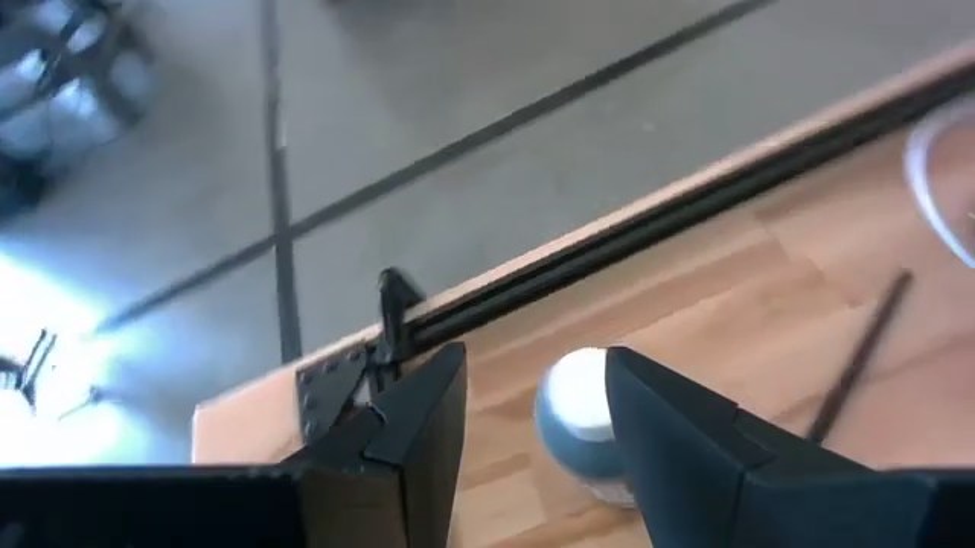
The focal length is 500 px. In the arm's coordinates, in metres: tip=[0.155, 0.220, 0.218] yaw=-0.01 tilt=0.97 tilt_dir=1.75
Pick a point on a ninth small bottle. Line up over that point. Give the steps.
Ninth small bottle: pixel (587, 414)
Where the gripper would land: (594, 482)
Offset right in the image ≈ 0.002 m
Offset up in the image ≈ 0.021 m
Image right, in the arm's axes = (cos(yaw), sin(yaw)) = (cos(-0.01), sin(-0.01)) = (1.000, -0.010)
Image up, in the arm's axes = (-sin(yaw), cos(yaw)) = (0.010, 1.000)
Move = offset right × image right + offset up × image up = 0.002 × (1.000, -0.010) + 0.021 × (0.010, 1.000) = (0.002, 0.021) m
Target = tip + move = (0.155, 0.220) + (0.002, 0.021) = (0.157, 0.241) m
Distance to move = √(0.002² + 0.021²) = 0.021 m
Already lined up (within 0.02 m)? 0.021 ≥ 0.02, so no
